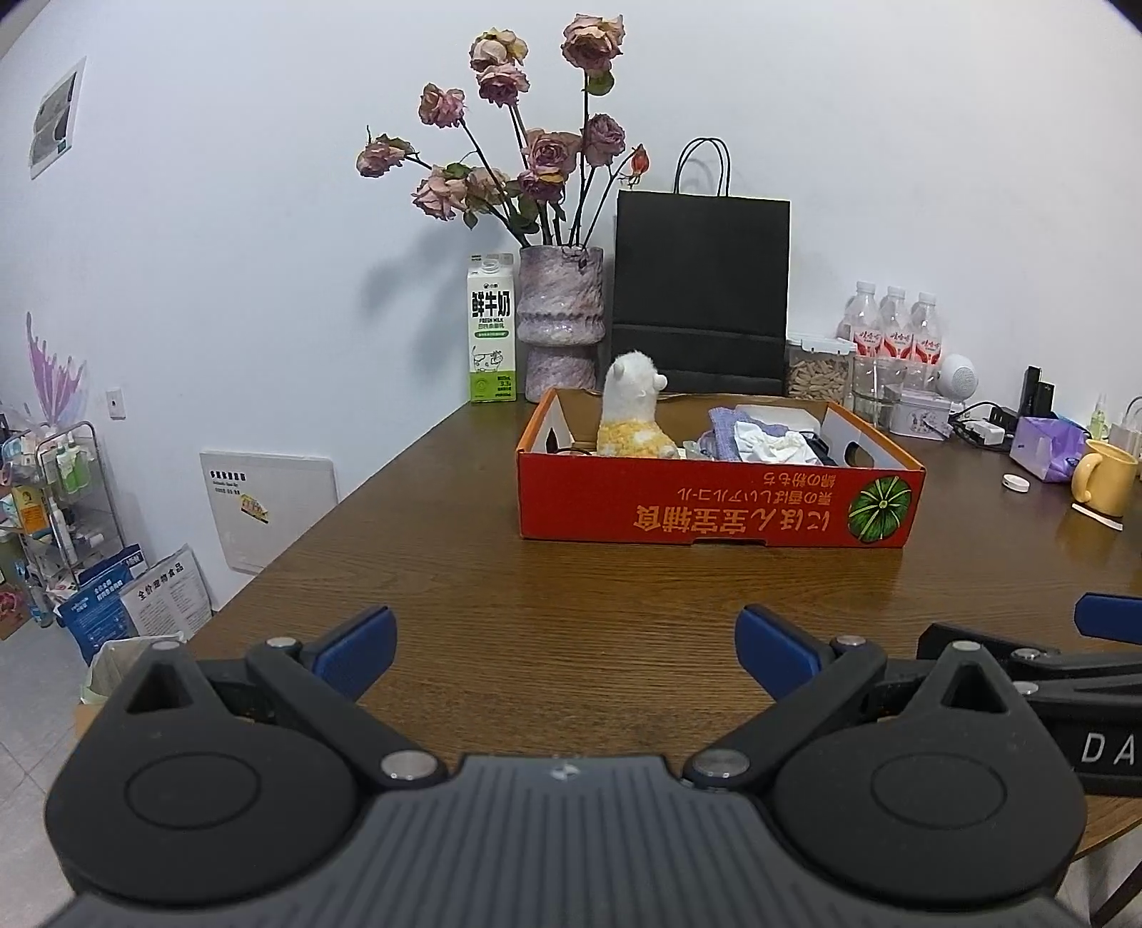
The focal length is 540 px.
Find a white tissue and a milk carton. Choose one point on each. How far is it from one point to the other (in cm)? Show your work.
White tissue: at (755, 446), depth ≈ 42.5 cm
Milk carton: at (489, 272), depth ≈ 76.9 cm
Difference in the image plane ≈ 39.8 cm
Depth difference = 76.9 - 42.5 = 34.4 cm
Total distance = √(difference in the image plane² + depth difference²) = √(39.8² + 34.4²) = 52.6 cm
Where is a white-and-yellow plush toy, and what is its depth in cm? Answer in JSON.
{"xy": [628, 430], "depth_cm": 49.6}
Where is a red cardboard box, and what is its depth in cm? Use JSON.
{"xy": [572, 497], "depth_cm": 39.4}
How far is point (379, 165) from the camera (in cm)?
62.9
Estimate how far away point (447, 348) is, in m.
0.923
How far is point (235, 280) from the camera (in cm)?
93.5
